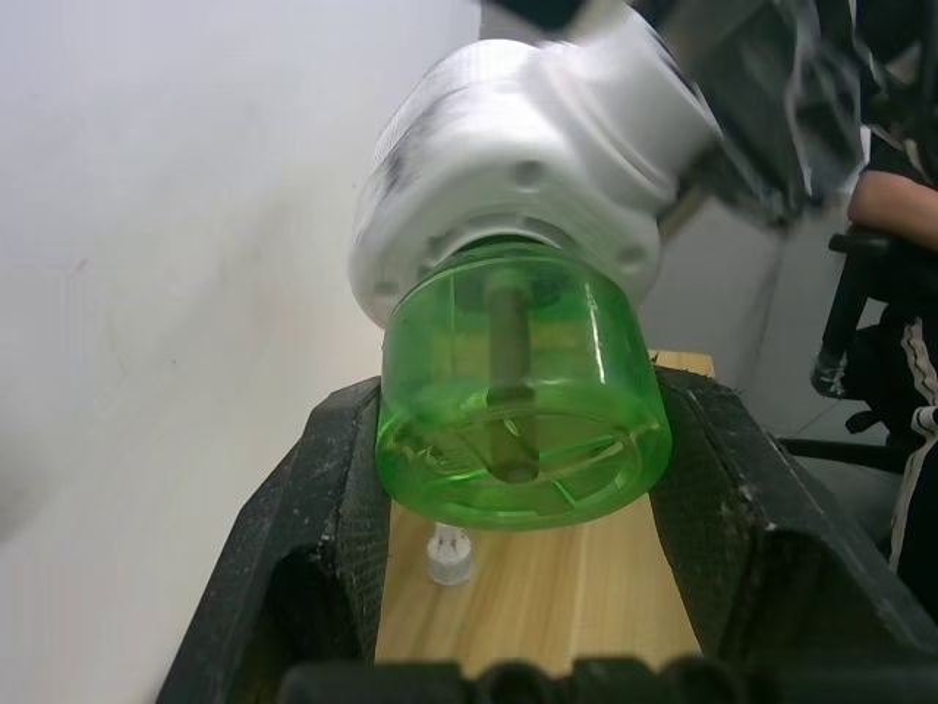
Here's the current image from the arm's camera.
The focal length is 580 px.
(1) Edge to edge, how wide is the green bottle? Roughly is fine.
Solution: 4 cm
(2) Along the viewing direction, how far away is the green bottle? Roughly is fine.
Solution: 8 cm
